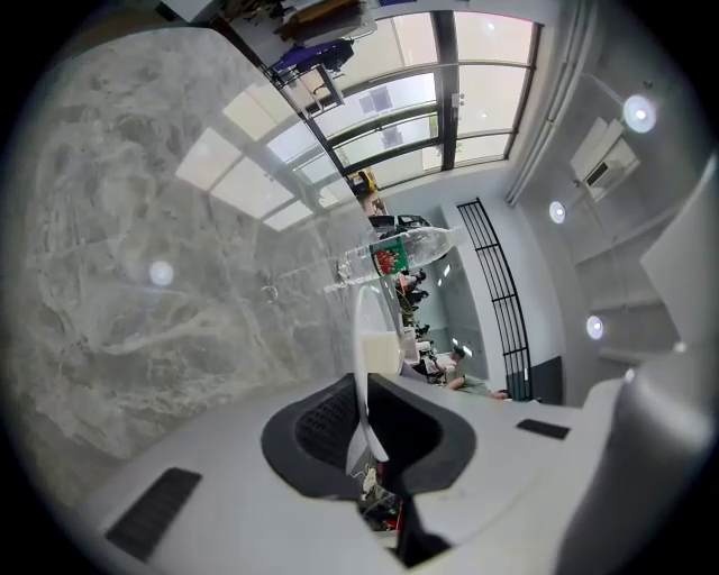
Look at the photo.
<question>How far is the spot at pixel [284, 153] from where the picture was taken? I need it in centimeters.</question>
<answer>Approximately 21.8 cm</answer>
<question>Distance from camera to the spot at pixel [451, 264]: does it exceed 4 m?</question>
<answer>Yes</answer>
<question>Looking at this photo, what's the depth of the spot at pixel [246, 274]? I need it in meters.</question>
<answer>Approximately 0.129 m</answer>
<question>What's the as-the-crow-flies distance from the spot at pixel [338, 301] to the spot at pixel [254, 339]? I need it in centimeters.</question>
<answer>Approximately 16.7 cm</answer>
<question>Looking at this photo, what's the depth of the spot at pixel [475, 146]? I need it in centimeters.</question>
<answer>Approximately 294.4 cm</answer>
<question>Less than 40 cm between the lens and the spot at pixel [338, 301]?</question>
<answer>Yes</answer>
